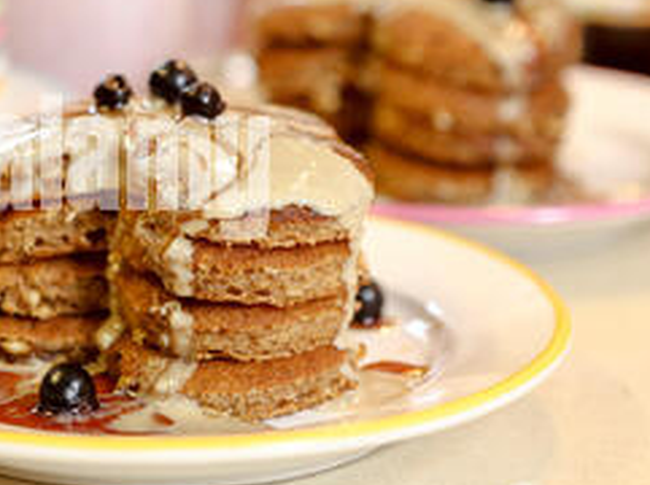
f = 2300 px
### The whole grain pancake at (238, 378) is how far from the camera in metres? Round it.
0.62 meters

